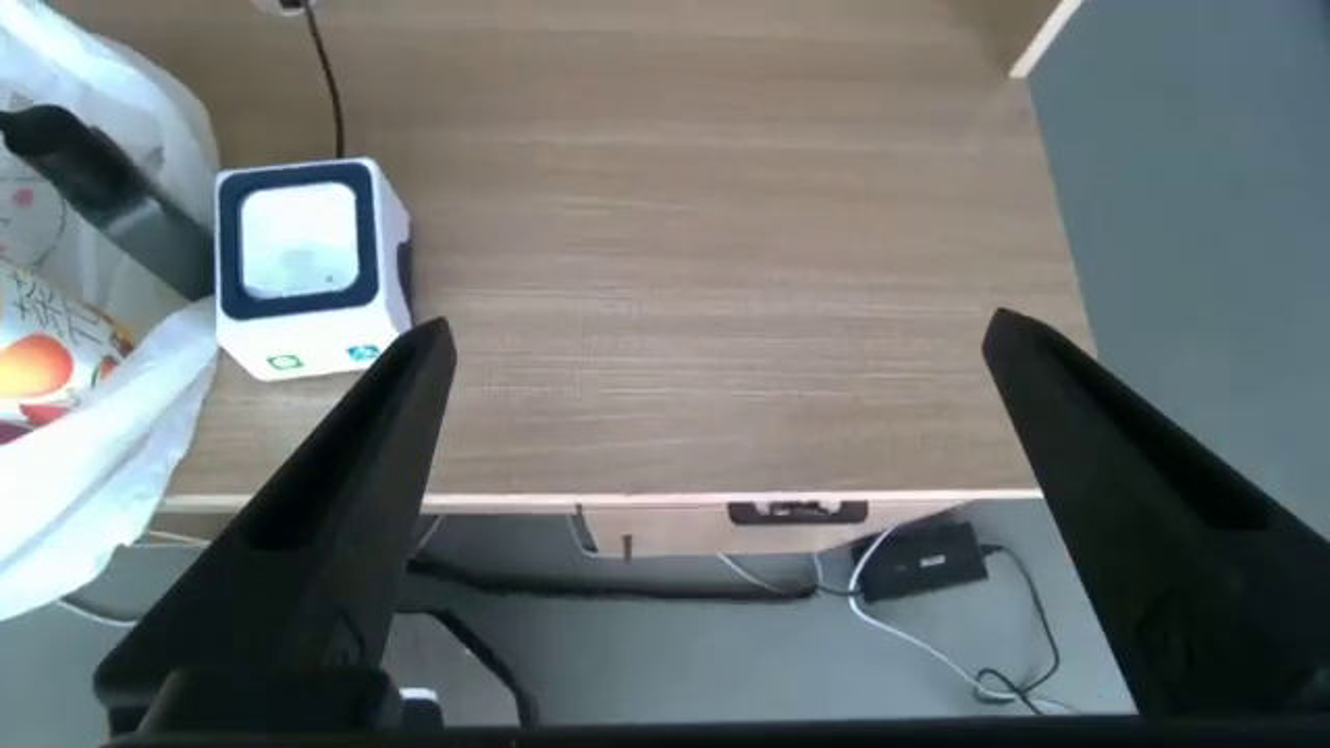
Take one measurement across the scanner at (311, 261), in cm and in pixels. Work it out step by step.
Physical span ≈ 12.5 cm
Edge pixels: (307, 162), (317, 374)
Apparent span = √((317 − 307)² + (374 − 162)²) = 212 px
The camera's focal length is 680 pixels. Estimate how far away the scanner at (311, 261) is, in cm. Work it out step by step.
Distance from the camera = focal length × physical span / apparent span = 680 × 12.5 / 212 = 40.1 cm
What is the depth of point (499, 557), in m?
1.063
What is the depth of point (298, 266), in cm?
38.0
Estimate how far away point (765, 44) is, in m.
0.545
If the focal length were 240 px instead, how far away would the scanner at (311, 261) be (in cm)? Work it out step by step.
Distance from the camera = focal length × physical span / apparent span = 240 × 12.5 / 212 = 14.2 cm
